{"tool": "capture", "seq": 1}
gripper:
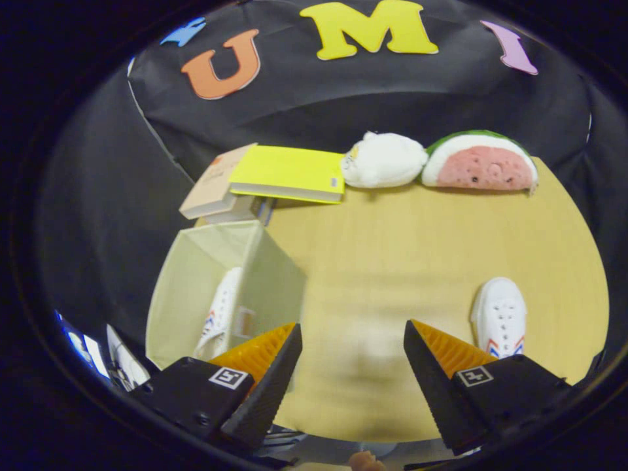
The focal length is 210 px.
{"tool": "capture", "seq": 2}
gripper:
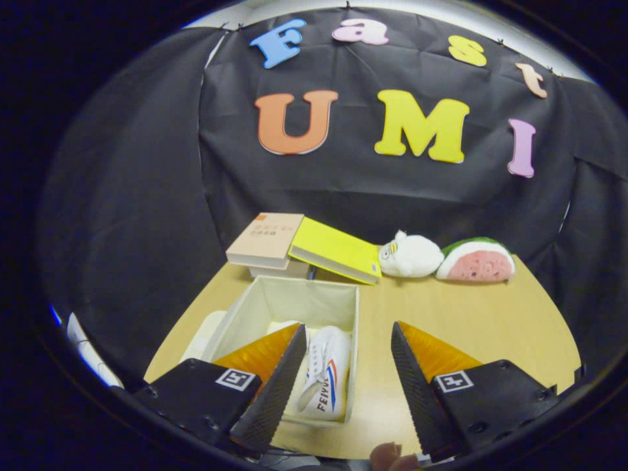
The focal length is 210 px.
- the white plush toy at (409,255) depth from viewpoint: 52 centimeters.
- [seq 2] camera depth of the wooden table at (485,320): 36 centimeters.
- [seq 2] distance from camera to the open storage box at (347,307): 36 centimeters.
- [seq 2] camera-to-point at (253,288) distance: 35 centimeters.
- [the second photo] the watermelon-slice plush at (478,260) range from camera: 46 centimeters.
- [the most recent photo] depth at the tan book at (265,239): 58 centimeters.
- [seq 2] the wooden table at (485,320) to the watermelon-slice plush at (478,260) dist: 20 centimeters.
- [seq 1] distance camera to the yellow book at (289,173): 46 centimeters.
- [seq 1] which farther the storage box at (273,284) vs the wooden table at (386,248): The wooden table.
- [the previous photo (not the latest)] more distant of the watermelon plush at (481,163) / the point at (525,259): The watermelon plush at (481,163).
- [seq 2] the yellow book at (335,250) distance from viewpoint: 57 centimeters.
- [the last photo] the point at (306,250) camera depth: 52 centimeters.
